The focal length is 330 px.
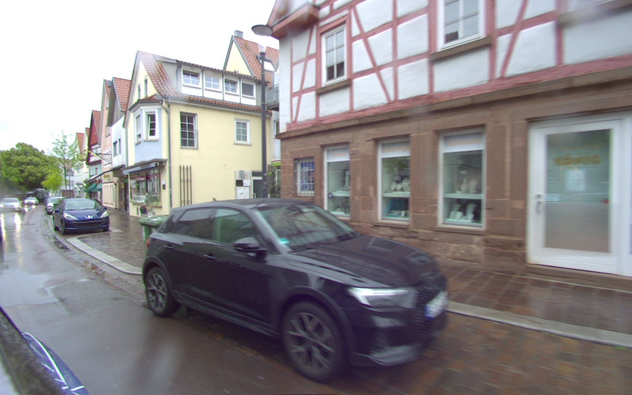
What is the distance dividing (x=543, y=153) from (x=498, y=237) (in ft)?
4.68

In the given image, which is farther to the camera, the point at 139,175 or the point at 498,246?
the point at 139,175

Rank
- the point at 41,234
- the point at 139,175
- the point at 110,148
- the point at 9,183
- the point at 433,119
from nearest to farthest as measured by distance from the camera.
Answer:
the point at 433,119 < the point at 41,234 < the point at 139,175 < the point at 110,148 < the point at 9,183

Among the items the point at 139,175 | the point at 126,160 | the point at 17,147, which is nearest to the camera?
the point at 139,175

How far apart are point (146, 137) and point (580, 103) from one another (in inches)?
724

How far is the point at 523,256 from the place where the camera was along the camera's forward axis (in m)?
5.08

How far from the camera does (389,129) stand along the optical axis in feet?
22.2

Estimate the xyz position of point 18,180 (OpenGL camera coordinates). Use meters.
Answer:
(-62.59, 3.21, -70.34)

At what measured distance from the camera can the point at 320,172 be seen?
8169 millimetres

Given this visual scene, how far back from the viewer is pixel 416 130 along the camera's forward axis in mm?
6323

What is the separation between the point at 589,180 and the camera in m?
4.75

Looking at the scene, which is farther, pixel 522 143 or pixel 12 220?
pixel 12 220

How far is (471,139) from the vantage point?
227 inches

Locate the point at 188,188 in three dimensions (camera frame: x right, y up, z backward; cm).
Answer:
(-664, 40, -1778)

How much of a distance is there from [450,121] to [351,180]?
2428 mm

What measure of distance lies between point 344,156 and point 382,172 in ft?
3.71

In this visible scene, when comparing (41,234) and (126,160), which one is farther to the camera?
(126,160)

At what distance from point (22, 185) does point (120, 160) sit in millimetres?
66614

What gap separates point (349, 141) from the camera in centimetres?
749

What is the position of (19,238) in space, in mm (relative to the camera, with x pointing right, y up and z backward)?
(-11855, -1678, -13340)

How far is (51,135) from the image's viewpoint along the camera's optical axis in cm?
2676

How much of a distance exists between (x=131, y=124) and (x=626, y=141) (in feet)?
83.9

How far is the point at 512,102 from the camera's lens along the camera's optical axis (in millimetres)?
5129
